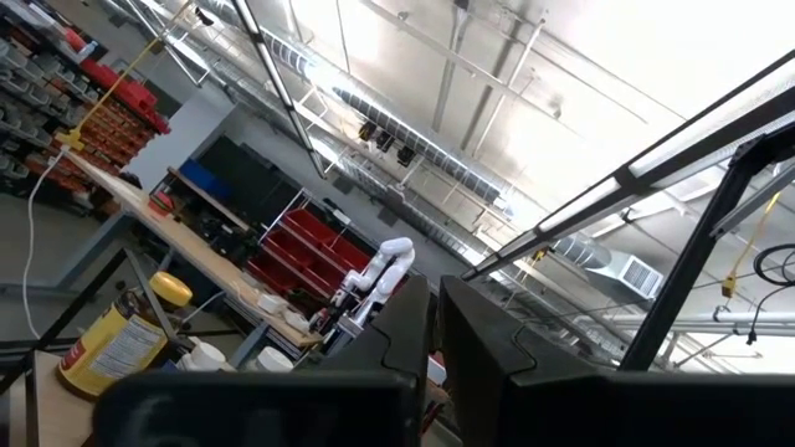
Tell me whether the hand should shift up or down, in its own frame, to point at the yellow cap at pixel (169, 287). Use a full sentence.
For pointing at the yellow cap at pixel (169, 287), the required vertical shift in the tool frame is down.

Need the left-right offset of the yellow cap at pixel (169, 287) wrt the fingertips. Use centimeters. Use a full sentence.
The left-right offset of the yellow cap at pixel (169, 287) with respect to the end effector is 27.6 centimeters left.

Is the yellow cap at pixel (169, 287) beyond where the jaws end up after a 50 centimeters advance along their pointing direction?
No

